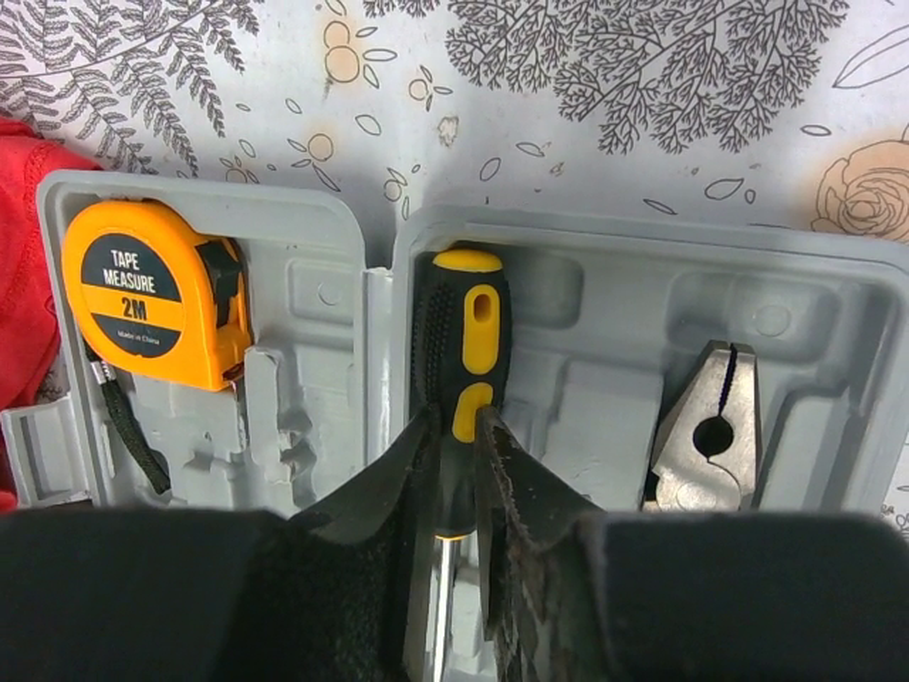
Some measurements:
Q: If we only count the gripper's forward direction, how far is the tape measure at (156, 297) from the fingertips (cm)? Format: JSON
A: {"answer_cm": 3.8}
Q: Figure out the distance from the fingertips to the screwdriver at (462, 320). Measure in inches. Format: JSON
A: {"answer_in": 1.1}
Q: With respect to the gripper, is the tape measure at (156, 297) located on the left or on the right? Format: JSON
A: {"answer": "left"}
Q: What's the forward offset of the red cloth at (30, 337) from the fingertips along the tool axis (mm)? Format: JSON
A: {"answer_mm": 63}
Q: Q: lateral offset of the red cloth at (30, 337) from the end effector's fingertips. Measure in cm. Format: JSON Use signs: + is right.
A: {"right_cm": -17.3}
